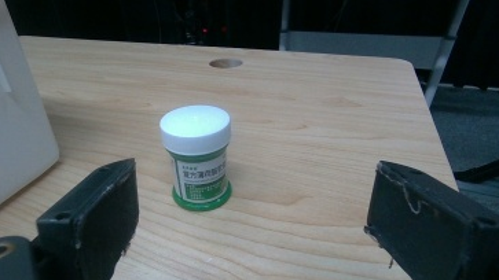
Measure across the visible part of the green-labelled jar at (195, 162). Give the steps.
True size: about 6.4 cm
Edges: (194, 106), (196, 210)
Size in pixels = sqrt((196 - 194)^2 + (210 - 106)^2) = 104 px
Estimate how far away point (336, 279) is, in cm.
14.6
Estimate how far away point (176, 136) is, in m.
0.160
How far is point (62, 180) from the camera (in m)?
0.221
